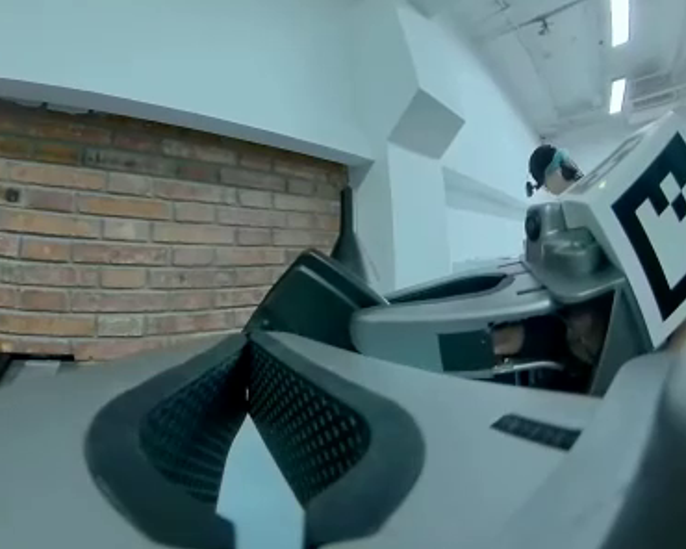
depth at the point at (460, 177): 59.9 in.
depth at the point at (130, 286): 20.8 in.
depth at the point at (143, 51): 14.2 in.
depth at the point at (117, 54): 12.7 in.
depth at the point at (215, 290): 27.1 in.
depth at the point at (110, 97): 13.5 in.
